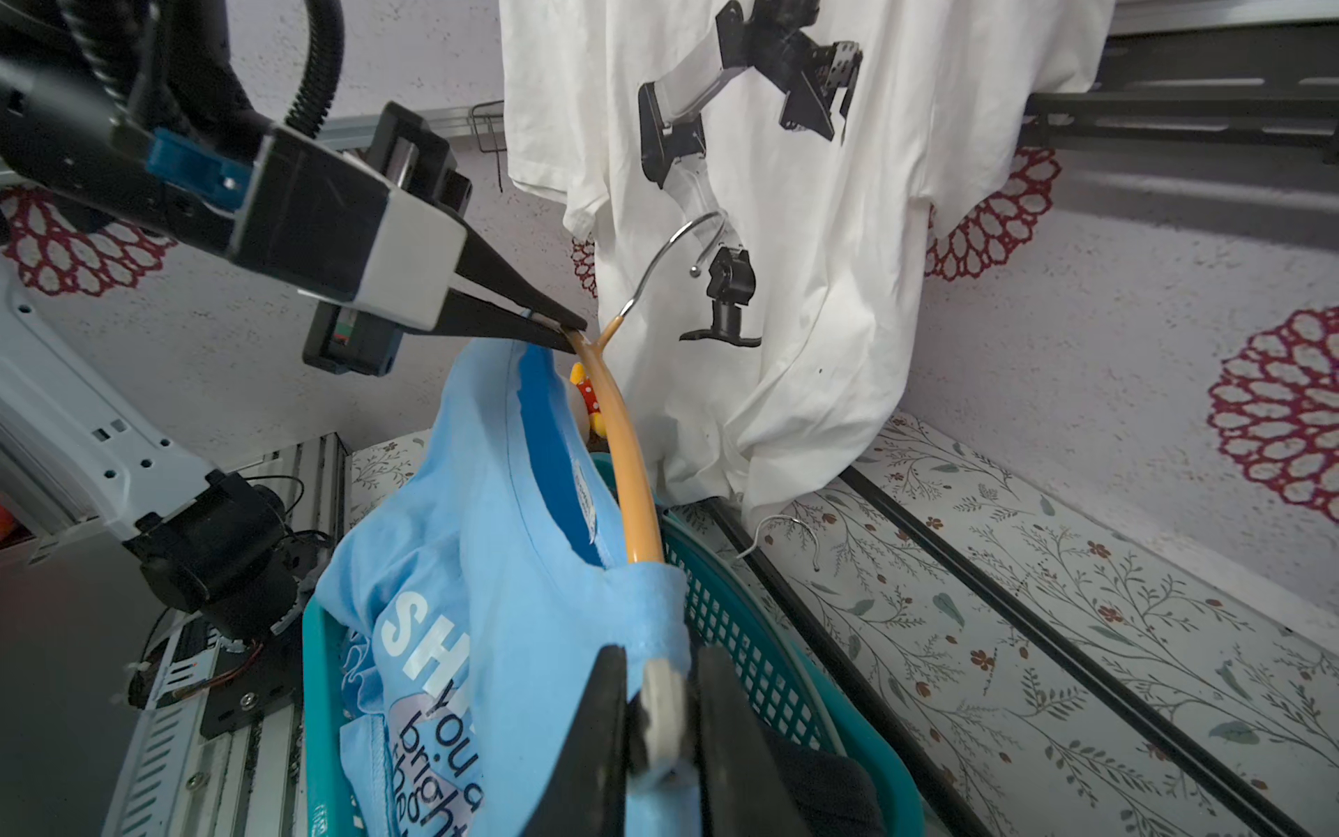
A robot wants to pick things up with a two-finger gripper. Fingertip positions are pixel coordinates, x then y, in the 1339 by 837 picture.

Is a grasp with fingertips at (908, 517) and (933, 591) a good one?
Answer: No

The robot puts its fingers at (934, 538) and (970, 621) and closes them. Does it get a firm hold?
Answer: Yes

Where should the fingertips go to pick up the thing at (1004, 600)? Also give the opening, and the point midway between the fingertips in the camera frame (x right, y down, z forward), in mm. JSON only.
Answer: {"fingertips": [[931, 585], [970, 551]], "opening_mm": 64, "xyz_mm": [275, 141, 446]}

